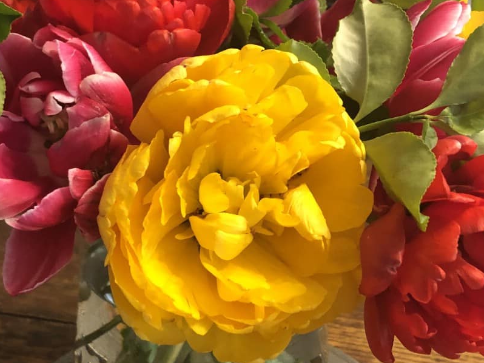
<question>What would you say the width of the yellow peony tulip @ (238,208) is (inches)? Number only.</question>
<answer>3.8</answer>
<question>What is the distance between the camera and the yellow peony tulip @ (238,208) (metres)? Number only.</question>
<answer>0.424</answer>
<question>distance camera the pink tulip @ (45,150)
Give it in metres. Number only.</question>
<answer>0.451</answer>
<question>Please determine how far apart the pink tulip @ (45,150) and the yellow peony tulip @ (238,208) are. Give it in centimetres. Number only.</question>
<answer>8.5</answer>
